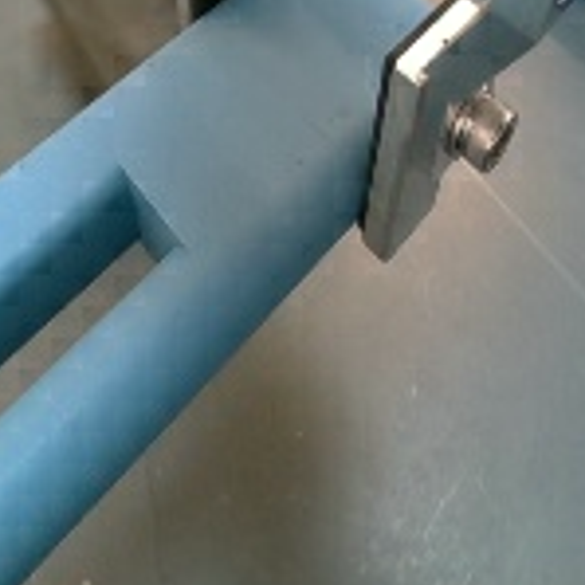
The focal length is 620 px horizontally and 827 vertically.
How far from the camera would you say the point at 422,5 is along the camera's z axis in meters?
0.153

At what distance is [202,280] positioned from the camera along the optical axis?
0.389ft

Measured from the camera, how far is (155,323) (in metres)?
0.114

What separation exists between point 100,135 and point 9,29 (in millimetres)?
235

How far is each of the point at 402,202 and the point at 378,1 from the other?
1.86 inches

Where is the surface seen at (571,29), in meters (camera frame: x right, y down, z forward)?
(0.143, -0.102, 0.317)

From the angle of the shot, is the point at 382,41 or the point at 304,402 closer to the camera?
the point at 382,41

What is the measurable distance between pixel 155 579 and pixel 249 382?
0.061m

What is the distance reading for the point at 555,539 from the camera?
0.209 m

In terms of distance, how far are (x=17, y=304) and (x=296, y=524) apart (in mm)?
121

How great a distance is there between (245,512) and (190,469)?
2.3 cm

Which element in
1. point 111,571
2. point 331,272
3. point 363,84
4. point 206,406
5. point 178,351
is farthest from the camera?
point 331,272

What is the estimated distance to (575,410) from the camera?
8.99 inches

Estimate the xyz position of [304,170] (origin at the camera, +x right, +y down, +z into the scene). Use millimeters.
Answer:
(2, -19, 130)

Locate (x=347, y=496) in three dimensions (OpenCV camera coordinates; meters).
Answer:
(0.019, 0.052, 0.214)

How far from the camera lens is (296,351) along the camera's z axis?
23.8cm

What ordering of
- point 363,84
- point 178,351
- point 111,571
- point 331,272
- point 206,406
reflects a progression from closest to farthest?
point 178,351, point 363,84, point 111,571, point 206,406, point 331,272

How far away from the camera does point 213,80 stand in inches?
5.44

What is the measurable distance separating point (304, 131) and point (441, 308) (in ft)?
0.424

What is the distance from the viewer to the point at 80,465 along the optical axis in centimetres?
10.6

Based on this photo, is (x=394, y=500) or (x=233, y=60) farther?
(x=394, y=500)

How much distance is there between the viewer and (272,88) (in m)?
0.139

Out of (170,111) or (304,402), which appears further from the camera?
(304,402)
